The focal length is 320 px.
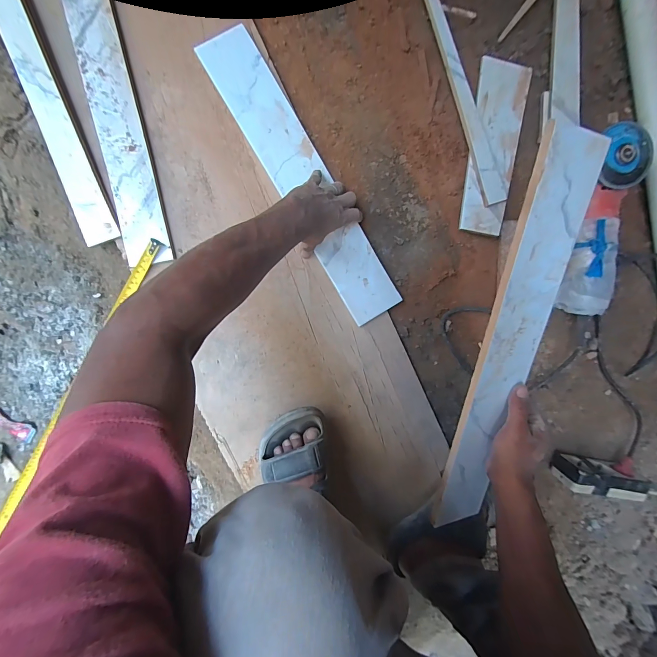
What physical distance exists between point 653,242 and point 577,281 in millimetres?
189

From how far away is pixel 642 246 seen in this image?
1.907 feet

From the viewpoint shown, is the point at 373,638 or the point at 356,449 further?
the point at 356,449

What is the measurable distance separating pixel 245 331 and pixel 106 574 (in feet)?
1.294

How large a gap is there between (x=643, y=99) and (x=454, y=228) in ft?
1.258

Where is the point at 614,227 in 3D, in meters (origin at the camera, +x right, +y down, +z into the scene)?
(0.450, -0.160, 0.497)

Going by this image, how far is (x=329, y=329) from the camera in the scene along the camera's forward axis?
0.524 m

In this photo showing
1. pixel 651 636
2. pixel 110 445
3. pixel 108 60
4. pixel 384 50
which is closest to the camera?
pixel 110 445

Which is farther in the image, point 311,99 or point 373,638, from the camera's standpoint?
point 311,99

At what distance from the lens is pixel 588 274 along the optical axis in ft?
1.698

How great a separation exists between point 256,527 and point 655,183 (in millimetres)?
790

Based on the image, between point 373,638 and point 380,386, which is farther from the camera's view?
point 380,386

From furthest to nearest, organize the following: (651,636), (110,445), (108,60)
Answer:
(651,636), (108,60), (110,445)

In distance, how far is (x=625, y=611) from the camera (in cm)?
65.0

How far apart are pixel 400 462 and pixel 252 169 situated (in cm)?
55.0

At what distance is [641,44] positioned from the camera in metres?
0.514

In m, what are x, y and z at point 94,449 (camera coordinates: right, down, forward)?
(-0.124, 0.064, 0.167)

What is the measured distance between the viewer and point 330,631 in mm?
137

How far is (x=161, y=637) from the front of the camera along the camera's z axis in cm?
12.3

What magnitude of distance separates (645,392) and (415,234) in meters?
0.541

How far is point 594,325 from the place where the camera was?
0.580m

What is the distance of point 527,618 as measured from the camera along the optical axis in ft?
1.057

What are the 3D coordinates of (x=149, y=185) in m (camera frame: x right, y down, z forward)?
(-0.275, -0.220, 0.485)
